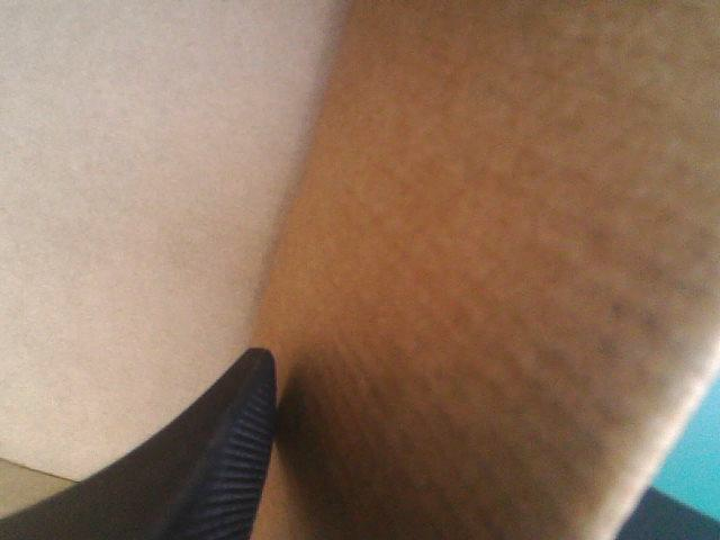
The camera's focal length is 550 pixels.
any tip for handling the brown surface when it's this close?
move in slowly and touch it gently, since it's too blurry to tell what it's made of.
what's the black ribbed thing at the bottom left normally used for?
gripping and holding things
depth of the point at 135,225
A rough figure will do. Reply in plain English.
The point at 135,225 is at a depth of 0.16 meters.
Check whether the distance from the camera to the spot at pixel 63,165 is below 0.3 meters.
yep
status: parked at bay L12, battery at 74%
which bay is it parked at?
it's parked at bay L12.
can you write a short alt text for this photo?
a blurry close-up of a brown surface beside a pale one, with a dark ridged tip poking in from the bottom left.
